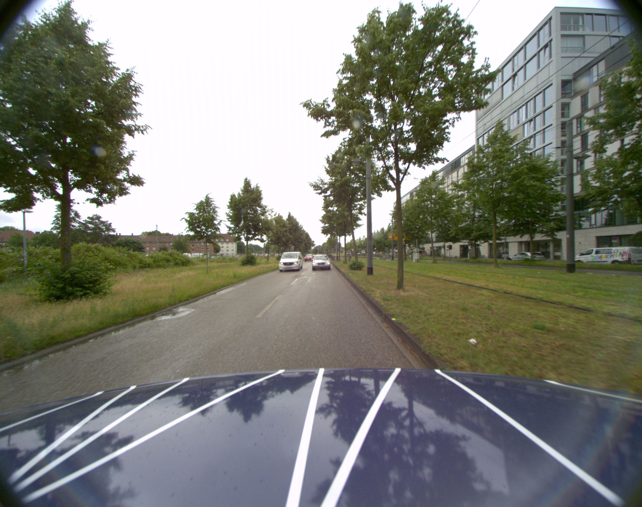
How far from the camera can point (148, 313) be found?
647 cm

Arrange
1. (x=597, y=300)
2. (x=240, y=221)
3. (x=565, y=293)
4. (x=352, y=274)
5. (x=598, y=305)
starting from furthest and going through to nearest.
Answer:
(x=240, y=221)
(x=352, y=274)
(x=565, y=293)
(x=597, y=300)
(x=598, y=305)

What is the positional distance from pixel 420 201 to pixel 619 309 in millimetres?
22341

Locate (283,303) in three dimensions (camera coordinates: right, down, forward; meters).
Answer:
(-1.31, 1.64, 7.74)

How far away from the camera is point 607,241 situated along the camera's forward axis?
31039 millimetres

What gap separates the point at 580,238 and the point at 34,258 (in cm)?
6125

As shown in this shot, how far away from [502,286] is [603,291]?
280cm

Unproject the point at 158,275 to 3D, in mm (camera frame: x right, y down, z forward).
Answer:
(-11462, 1331, 15741)

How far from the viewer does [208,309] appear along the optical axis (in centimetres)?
746

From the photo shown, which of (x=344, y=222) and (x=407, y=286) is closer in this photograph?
(x=407, y=286)

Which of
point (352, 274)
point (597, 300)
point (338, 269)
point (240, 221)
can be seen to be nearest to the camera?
point (597, 300)

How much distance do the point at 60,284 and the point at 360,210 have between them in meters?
23.2

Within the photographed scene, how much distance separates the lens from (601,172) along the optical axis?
752 inches

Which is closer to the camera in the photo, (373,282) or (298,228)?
(373,282)

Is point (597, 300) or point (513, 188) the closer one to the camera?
point (597, 300)

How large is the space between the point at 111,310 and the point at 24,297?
17.8 ft

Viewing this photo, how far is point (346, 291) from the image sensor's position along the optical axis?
32.5 feet

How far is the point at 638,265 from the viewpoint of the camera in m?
18.3

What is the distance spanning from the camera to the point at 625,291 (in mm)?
8028

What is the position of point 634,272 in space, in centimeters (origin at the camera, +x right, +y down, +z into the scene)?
(2434, 129, 1759)

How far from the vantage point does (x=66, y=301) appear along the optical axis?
786 centimetres

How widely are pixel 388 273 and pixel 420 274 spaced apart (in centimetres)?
239

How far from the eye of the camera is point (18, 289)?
9.92 m
